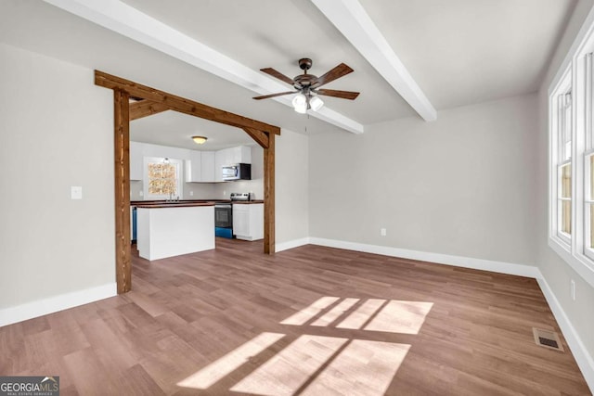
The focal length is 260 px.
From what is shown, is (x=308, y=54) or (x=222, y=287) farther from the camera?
(x=222, y=287)

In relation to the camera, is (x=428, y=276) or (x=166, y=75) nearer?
(x=166, y=75)

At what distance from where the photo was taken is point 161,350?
1886 mm

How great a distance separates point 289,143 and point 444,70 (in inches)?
125

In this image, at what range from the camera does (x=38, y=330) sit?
2150 mm

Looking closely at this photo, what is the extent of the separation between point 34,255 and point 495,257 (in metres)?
5.45

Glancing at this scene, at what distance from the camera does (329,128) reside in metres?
5.18

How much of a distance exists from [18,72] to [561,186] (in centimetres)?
520

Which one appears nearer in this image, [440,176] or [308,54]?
[308,54]

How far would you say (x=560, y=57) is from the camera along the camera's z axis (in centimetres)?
228

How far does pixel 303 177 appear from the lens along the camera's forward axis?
587 centimetres

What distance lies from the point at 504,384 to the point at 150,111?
4252 millimetres

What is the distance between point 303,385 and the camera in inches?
60.9

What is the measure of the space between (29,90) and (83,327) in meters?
2.18

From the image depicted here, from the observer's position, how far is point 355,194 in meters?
5.21

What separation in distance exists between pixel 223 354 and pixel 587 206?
270 cm

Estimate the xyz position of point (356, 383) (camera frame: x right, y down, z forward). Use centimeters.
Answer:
(36, 111, 156)

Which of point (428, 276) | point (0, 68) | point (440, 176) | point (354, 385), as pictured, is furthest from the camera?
point (440, 176)

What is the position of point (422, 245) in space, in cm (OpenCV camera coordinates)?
(212, 80, 440)

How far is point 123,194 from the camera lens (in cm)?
298

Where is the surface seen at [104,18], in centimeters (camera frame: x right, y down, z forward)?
(-132, -123, 179)

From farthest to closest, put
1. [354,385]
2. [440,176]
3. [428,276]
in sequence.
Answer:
[440,176] → [428,276] → [354,385]

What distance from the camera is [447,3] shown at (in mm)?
1847
